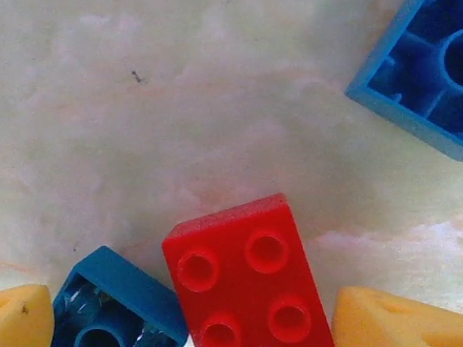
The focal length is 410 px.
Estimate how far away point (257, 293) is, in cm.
9.3
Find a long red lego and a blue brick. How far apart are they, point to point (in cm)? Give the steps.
Long red lego: pixel (242, 278), depth ≈ 9.3 cm
Blue brick: pixel (443, 74), depth ≈ 8.3 cm
Gap in the image plane ≈ 5.9 cm
Depth gap = 9.3 - 8.3 = 1.0 cm
Total distance = √(gap in the image plane² + depth gap²) = √(5.9² + 1.0²) = 6.0 cm
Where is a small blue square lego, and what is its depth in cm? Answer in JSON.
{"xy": [120, 330], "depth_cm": 9.9}
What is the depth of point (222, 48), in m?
0.112
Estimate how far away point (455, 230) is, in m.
0.105
